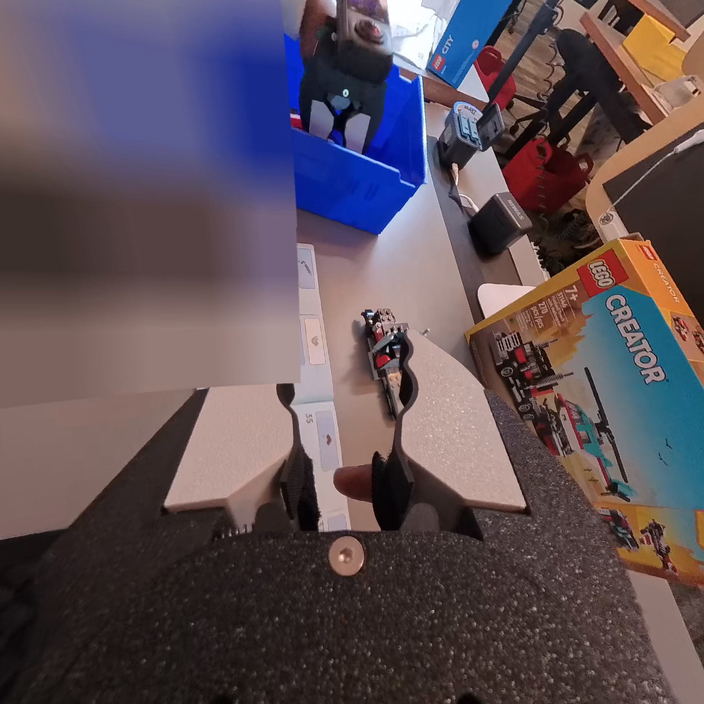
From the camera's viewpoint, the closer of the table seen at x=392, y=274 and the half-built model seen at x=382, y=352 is the half-built model.
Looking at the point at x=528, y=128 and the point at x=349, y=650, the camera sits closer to the point at x=349, y=650.
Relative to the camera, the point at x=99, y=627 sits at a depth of 0.04 meters.
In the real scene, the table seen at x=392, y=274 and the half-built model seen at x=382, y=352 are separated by 0.14 meters, point to point.
